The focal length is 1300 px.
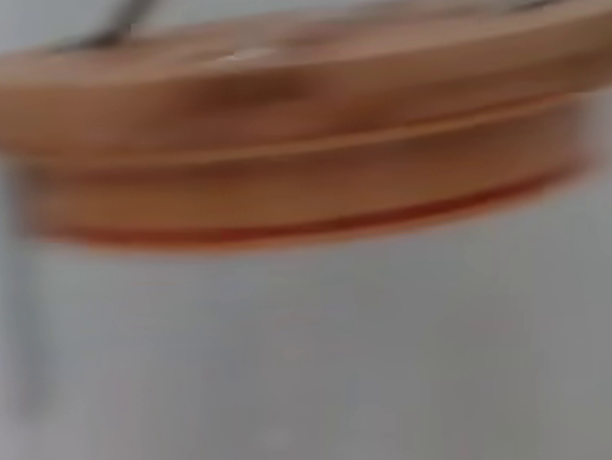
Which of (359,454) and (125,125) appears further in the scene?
(359,454)

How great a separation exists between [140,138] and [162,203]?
14 mm

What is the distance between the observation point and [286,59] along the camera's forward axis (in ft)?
0.803

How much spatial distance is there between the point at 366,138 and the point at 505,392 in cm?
25.6

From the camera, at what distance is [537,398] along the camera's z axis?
47.0 centimetres

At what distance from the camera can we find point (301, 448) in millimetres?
556

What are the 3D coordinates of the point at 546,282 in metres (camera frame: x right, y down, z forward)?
(0.083, 0.018, 0.453)

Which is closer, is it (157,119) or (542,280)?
(157,119)

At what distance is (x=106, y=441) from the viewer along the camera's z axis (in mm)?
636

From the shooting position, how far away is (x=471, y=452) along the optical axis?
0.497m

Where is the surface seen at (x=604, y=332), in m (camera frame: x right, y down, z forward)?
(0.101, 0.034, 0.444)

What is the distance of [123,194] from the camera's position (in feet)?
0.823

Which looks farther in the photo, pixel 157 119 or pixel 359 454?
pixel 359 454

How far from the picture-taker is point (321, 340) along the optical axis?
532 mm

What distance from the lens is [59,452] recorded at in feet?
2.169

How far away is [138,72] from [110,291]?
367 millimetres

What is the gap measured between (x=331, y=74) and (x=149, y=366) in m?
0.386

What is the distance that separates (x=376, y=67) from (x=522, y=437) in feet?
0.886

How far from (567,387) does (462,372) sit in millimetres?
44

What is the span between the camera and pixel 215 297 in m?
0.567

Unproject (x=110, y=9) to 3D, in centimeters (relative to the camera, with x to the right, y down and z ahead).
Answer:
(-8.5, -9.6, 56.0)
